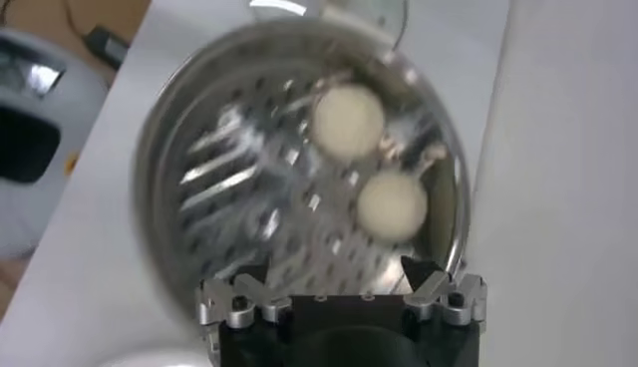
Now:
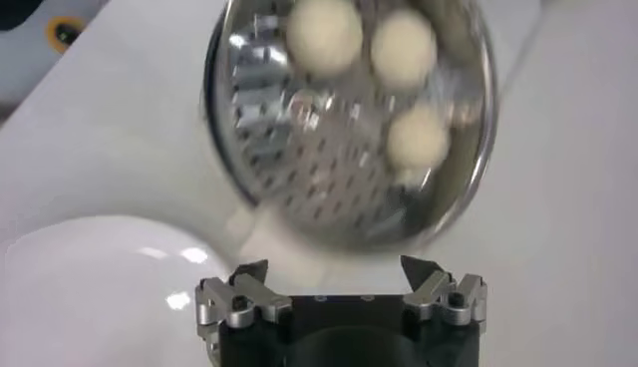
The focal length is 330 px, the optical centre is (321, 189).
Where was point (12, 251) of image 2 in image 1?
out of view
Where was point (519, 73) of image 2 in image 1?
[509, 72]
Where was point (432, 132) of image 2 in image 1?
[400, 197]
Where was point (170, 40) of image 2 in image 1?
hidden
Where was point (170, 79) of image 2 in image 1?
hidden
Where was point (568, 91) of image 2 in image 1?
[564, 81]
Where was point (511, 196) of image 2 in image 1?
[533, 214]
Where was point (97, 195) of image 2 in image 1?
[107, 334]
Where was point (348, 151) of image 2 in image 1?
[319, 240]
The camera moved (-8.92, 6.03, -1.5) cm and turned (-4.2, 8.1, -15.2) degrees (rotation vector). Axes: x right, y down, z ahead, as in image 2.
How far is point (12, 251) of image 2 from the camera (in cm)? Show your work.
In image 1: out of view, so can't triangulate
Depth by eye ≈ 33.6 cm
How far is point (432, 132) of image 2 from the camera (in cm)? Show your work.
In image 1: (400, 197)
Lens distortion: small
With the camera's turn undone = (400, 197) rotated by (4.2, -8.1, 15.2) degrees = (351, 187)
Parallax in x = 351 - 432 = -81 px
Pixels from centre = 351 - 321 = 30 px
Depth = (focal length · move right - pixels from centre · move ahead) / parallax = (330 · (-8.92) - 30 · (-1.5)) / (-81) = (-2943.6 - (-45)) / (-81) = -2898.6 / (-81) = 35.8 cm
